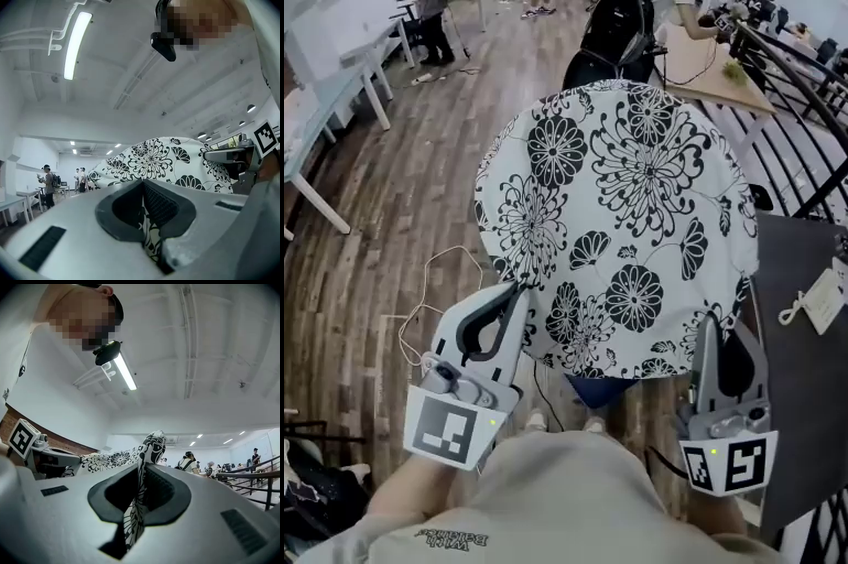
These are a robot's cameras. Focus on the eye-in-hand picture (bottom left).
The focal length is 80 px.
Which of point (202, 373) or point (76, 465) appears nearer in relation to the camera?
point (76, 465)

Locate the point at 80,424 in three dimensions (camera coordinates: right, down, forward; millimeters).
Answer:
(-2059, 31, 2533)

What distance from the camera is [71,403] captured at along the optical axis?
220.6 cm

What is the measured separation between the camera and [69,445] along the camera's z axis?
2.05 metres

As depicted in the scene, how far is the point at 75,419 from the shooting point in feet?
7.69

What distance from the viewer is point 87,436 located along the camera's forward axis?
2.72m

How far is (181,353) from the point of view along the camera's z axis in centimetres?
176.6

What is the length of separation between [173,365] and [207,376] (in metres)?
1.31

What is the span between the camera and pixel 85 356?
212.1 centimetres

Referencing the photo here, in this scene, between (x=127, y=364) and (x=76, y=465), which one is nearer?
(x=76, y=465)

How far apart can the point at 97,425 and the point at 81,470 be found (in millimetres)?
3553

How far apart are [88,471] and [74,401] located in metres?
3.13

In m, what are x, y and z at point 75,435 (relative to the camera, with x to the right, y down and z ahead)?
(-2.100, 0.386, 2.316)

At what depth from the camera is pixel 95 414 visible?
335.8cm

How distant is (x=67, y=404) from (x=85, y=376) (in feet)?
3.64

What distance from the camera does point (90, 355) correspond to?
2.09m

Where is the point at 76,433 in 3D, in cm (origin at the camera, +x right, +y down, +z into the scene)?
(-208.6, 31.7, 235.7)

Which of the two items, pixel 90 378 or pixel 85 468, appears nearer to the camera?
pixel 85 468

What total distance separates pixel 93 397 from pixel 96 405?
400 mm

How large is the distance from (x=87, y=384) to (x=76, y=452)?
7.653ft

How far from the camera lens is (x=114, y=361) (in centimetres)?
201.3
